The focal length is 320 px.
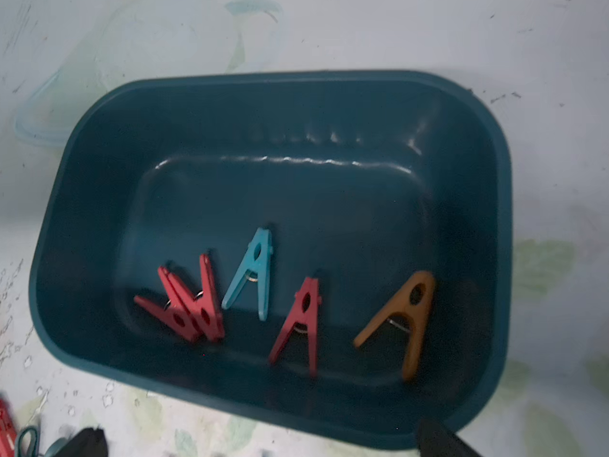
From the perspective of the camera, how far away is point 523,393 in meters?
0.194

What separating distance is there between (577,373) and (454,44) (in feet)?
0.684

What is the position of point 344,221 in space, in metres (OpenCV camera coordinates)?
(0.025, -0.004, 0.226)

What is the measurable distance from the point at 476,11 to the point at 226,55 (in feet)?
0.617

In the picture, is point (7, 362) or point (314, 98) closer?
point (314, 98)

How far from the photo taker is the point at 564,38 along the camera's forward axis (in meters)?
0.251

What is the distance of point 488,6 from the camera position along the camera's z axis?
0.869ft

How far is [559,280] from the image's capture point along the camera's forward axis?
20.9 cm

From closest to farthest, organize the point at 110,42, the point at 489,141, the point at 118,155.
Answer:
the point at 489,141, the point at 118,155, the point at 110,42

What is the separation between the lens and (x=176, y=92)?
0.652 ft

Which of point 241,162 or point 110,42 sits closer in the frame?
point 241,162

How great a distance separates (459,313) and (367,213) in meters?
0.077

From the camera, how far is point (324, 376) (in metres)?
0.198

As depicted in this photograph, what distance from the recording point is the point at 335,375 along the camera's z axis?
0.198 m

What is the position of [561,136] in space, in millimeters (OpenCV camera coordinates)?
(155, -52, 233)

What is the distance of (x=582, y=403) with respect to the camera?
19.1cm

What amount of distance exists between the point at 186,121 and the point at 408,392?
210mm

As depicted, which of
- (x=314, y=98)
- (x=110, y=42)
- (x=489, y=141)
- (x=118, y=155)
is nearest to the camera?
(x=489, y=141)

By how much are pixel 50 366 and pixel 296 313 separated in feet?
0.663

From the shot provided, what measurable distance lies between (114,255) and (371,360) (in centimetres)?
19.3

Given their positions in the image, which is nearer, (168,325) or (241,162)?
(168,325)

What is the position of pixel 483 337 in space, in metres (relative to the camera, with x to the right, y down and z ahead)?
(0.075, 0.044, 0.152)

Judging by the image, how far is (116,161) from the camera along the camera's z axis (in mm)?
222
